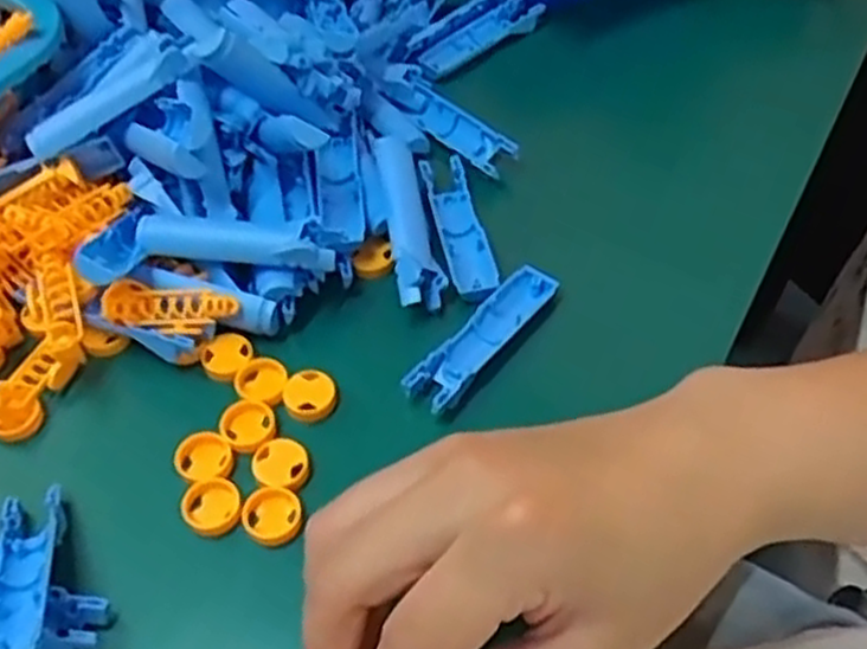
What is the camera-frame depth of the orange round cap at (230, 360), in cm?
35.8
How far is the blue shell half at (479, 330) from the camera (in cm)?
36.1
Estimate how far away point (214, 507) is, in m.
0.317
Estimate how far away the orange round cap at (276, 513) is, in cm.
31.7
